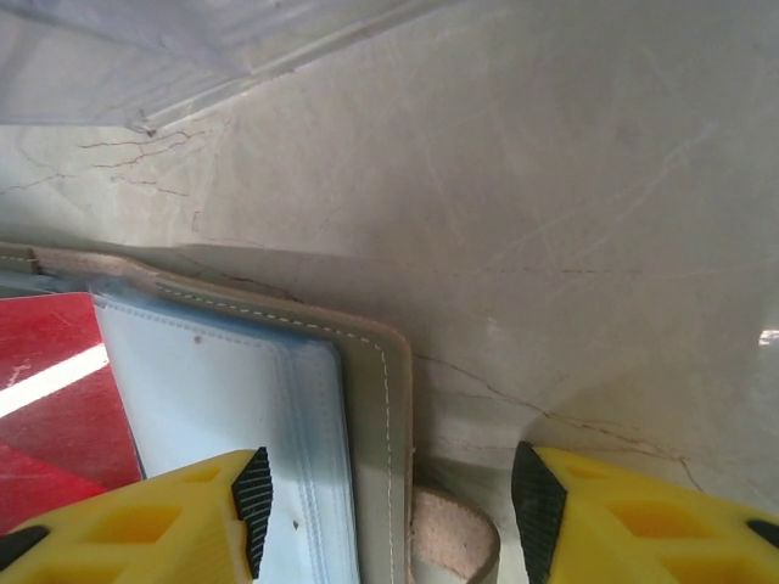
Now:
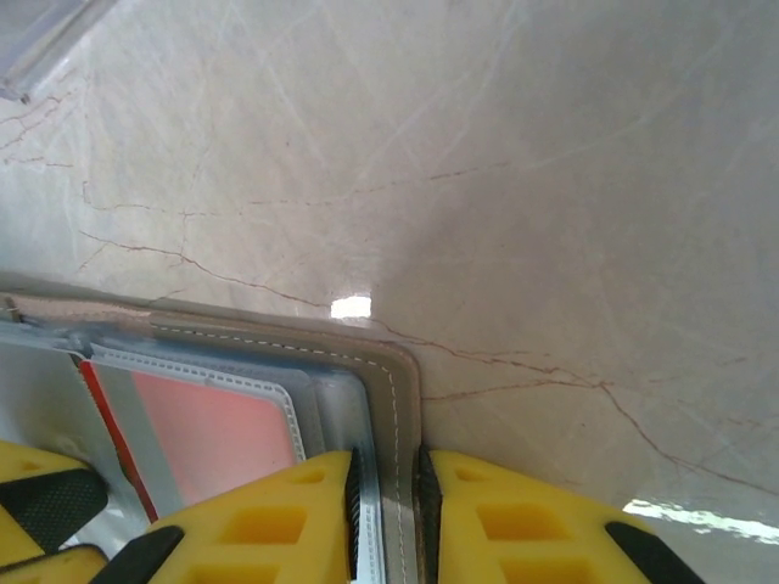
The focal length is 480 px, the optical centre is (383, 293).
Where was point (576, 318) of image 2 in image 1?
[670, 403]
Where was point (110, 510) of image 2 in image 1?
hidden
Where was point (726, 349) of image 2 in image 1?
out of view
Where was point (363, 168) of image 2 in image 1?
[499, 251]
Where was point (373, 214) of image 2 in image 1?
[498, 291]
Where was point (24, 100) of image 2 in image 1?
[151, 133]
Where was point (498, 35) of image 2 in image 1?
[657, 169]
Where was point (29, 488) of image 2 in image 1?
moved
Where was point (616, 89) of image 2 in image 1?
[753, 231]
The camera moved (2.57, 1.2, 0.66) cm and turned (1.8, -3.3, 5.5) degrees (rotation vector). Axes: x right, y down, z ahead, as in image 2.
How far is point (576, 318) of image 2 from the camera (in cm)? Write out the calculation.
Same point in image 1: (670, 403)
Lens distortion: small
With the camera's turn undone = (670, 403) rotated by (-1.8, 3.3, -5.5) degrees = (722, 393)
Disparity in x = 722 - 576 = 146 px
Pixels from centre = 722 - 383 = 339 px
Depth = (focal length * move right - pixels from centre * move ahead) / disparity = (480 * 2.57 - 339 * 0.66) / 146 = (1233.6 - 223.74) / 146 = 1009.86 / 146 = 6.9 cm
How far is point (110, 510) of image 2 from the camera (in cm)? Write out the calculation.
Same point in image 1: hidden, so can't triangulate
Depth by eye ≈ 13.3 cm
